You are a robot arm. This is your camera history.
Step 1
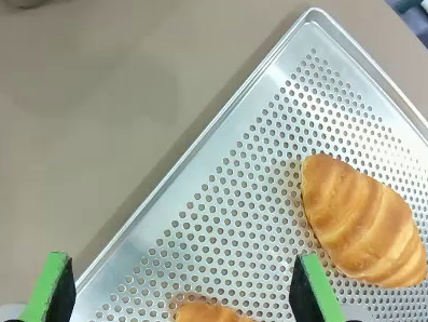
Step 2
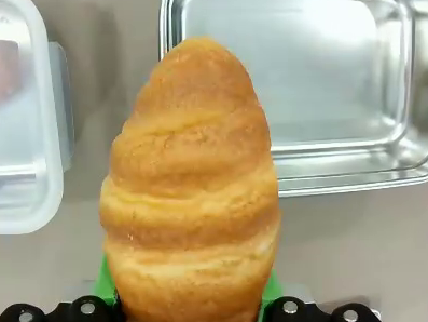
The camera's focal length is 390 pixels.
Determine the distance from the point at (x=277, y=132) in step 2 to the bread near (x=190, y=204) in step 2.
16.8 cm

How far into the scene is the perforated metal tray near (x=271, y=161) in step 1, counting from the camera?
28.7 cm

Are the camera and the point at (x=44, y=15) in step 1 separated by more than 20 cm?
yes

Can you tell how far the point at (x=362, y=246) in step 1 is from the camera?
25.7 cm

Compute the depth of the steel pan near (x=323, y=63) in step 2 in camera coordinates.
24.8 cm

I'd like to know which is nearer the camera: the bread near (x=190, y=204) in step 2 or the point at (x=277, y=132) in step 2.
the bread near (x=190, y=204) in step 2

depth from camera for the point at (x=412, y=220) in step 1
26.3 cm

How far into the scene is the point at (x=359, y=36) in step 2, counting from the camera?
24.4 cm

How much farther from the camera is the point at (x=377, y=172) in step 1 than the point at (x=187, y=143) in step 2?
21.6 cm

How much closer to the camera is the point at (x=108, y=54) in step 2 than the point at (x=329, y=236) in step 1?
3.9 cm

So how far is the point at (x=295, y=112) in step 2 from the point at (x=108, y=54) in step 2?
12.7 cm

